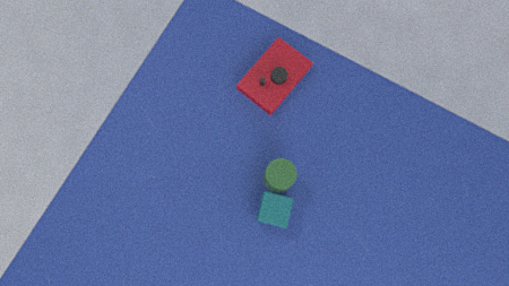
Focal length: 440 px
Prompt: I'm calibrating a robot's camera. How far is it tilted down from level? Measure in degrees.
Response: ~79°

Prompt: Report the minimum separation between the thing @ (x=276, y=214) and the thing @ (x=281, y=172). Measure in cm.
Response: ~0.5 cm

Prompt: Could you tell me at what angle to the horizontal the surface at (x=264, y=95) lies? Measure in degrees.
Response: ~0°

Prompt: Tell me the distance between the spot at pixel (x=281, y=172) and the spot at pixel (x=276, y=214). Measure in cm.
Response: ~5.1 cm

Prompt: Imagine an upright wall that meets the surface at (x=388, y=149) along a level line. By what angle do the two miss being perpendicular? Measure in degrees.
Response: ~0°

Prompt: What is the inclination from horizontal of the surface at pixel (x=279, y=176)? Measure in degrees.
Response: ~0°

